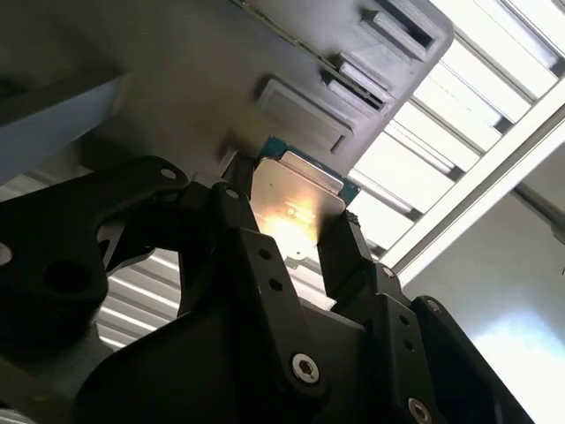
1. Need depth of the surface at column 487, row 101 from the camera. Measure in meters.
0.212
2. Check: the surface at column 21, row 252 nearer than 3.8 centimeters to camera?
nope
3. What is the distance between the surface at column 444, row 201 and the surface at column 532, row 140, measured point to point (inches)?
2.6
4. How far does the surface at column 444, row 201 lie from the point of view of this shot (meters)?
0.249
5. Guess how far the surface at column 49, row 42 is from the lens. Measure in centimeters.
18.9
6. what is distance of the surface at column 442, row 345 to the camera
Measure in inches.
3.9
